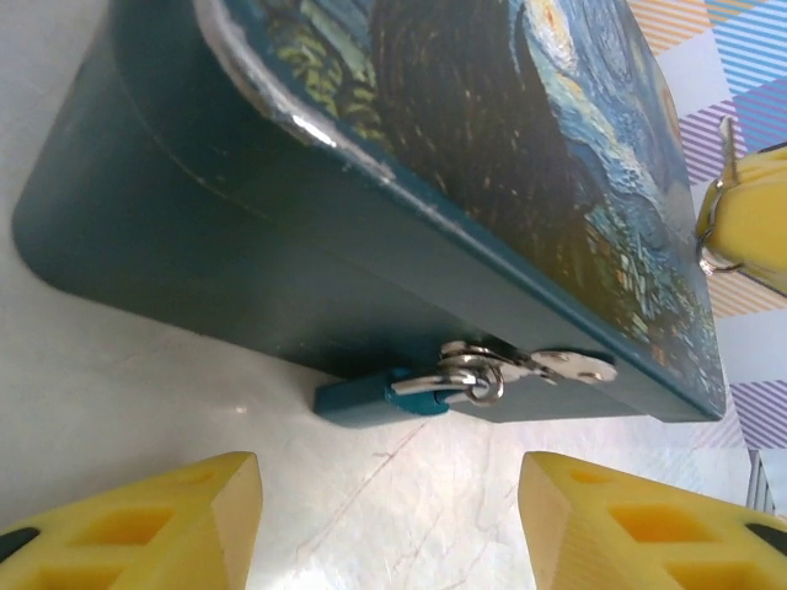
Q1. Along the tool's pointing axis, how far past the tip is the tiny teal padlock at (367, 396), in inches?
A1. I'd say 0.9in.

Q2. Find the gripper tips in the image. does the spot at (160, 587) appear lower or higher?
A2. In the image, the spot at (160, 587) appears lower than the gripper tips.

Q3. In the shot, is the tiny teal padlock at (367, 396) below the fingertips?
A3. No.

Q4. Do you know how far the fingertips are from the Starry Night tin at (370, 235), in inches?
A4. About 2.3in from the Starry Night tin at (370, 235).

